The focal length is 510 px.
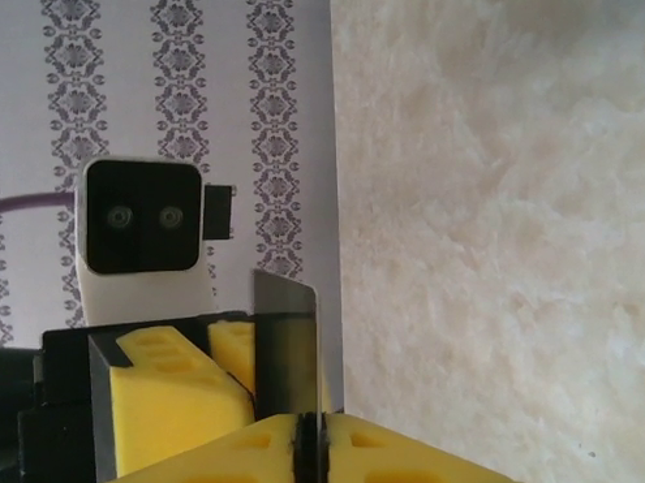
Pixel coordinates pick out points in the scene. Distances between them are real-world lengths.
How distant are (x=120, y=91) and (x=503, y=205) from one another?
52.7cm

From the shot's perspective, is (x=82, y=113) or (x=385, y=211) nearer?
(x=385, y=211)

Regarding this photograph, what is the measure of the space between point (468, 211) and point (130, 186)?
0.316 meters

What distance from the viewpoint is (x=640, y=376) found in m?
0.292

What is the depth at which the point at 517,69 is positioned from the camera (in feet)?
1.213

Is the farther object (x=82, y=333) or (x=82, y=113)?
(x=82, y=113)

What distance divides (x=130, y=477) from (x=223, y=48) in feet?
2.397

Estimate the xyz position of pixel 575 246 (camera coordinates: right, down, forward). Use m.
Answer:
(0.162, 0.003, 0.330)

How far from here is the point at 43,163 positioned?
0.651m

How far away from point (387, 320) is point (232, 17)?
1.556 feet

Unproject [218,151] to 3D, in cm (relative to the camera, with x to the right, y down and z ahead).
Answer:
(-14.8, -12.8, 72.7)

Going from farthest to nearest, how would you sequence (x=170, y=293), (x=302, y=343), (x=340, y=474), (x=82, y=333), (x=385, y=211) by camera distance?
1. (x=385, y=211)
2. (x=170, y=293)
3. (x=82, y=333)
4. (x=302, y=343)
5. (x=340, y=474)

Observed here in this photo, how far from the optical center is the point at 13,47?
2.070 ft

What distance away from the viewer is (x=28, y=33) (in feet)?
2.085

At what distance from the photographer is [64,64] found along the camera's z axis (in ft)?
2.141

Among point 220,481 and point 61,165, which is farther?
point 61,165

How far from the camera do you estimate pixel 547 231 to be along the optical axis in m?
0.352

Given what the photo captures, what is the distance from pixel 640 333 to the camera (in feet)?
0.954

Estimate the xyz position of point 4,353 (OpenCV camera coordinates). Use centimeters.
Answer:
(-14.7, 5.2, 23.2)

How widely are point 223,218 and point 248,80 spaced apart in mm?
579

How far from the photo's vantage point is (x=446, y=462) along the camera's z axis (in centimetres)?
7.1

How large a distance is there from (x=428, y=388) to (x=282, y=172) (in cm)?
38.6

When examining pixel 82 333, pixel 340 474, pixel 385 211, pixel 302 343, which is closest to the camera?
pixel 340 474
